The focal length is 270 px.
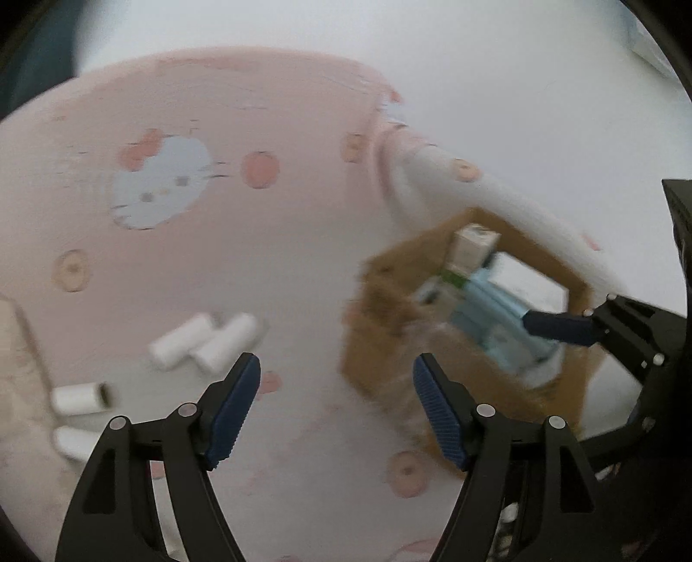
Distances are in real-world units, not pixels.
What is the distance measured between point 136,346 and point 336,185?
43.8 cm

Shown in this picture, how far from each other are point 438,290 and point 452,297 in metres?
0.024

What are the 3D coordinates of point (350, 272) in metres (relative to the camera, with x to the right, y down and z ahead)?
(0.014, -0.028, 0.478)

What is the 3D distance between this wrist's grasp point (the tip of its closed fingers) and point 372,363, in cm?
14.5

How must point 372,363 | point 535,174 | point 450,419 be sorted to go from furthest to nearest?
point 535,174
point 372,363
point 450,419

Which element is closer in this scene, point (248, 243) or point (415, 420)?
point (415, 420)

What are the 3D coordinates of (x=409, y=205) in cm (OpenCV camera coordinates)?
(12.3, -15.2, 46.3)

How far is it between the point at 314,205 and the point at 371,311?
0.292 m

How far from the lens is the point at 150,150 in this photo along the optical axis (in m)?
0.251

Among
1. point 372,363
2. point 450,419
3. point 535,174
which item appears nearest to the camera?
point 450,419

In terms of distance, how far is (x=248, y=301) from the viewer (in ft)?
1.325

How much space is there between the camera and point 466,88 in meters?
0.389

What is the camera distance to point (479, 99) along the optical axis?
38.2 cm

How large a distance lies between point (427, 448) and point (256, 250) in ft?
1.240

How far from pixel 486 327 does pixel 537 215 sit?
0.671 ft

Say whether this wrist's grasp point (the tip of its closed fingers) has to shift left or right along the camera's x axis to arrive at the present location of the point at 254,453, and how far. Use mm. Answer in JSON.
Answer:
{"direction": "left", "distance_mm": 102}

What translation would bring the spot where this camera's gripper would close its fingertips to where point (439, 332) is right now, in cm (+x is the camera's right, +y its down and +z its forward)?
(6.7, -0.3, 4.6)

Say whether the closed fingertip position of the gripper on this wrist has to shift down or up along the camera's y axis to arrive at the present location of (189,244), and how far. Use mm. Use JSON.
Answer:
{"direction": "up", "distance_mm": 98}

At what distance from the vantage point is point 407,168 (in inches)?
17.39

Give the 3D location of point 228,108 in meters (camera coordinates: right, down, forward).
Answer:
(-0.171, -0.268, 0.304)

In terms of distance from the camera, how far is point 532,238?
333 mm

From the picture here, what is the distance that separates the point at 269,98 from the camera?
338mm

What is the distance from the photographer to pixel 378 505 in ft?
0.732

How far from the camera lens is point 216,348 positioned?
29.2 cm

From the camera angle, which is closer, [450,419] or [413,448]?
[450,419]

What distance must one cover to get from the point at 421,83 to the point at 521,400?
61.5cm
